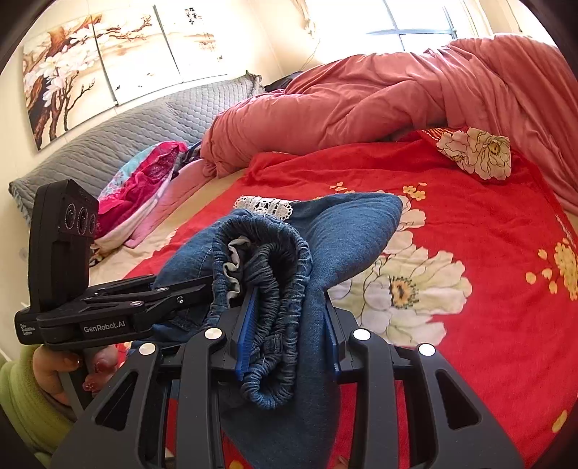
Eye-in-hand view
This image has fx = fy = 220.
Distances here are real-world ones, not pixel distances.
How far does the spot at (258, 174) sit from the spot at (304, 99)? 25.8 cm
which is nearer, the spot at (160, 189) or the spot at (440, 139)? the spot at (440, 139)
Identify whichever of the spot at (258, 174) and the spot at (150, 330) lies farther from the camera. the spot at (258, 174)
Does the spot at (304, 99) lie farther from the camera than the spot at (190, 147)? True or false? false
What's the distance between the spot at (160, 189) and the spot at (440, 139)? 96.9 cm
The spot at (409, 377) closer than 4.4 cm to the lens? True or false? false
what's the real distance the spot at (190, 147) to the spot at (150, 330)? 135.3 cm
